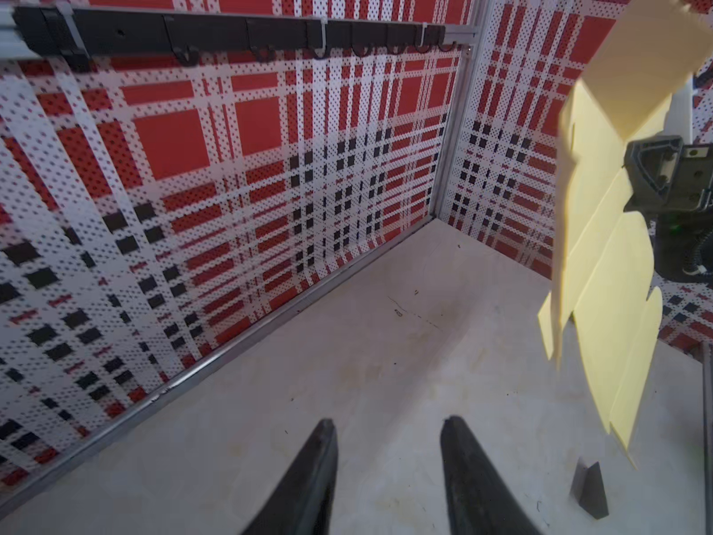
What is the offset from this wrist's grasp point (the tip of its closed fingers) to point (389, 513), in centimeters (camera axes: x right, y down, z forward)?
(3.6, 26.0, 31.3)

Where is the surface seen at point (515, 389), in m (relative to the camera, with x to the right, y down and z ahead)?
(0.296, 0.211, 0.530)

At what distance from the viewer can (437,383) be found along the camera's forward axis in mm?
538

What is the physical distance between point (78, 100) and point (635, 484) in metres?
0.838

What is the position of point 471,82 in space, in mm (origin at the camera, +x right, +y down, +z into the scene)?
(296, -443, 738)

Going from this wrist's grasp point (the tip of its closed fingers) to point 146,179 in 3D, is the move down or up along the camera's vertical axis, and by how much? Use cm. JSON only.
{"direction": "up", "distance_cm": 14.9}

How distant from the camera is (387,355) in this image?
1.892 feet

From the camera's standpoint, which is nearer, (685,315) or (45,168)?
(45,168)

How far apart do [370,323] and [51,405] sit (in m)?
0.471

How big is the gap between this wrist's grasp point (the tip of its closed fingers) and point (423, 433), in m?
0.443

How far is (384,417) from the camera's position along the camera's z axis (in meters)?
0.495

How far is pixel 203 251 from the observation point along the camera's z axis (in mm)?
499

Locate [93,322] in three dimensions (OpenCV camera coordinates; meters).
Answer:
(-0.337, 0.066, 0.435)

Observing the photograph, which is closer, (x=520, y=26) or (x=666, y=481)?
(x=666, y=481)

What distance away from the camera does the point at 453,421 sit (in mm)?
89

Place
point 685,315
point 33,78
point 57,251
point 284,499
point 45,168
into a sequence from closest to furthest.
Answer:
point 284,499
point 33,78
point 45,168
point 57,251
point 685,315

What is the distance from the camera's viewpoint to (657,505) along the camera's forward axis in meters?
0.403

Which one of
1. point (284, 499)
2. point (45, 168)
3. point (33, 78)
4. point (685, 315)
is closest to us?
point (284, 499)

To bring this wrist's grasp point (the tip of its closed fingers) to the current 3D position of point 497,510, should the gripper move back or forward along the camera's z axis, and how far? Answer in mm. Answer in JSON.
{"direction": "back", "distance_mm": 36}

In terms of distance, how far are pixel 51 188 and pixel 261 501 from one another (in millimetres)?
412

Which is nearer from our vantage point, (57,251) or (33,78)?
(33,78)

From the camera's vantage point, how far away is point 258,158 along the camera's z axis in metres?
0.480

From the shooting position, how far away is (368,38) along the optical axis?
0.451m

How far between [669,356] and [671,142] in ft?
1.936

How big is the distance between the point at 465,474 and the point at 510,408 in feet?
1.751

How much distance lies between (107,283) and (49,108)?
0.196 metres

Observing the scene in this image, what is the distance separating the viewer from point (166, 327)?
52.2cm
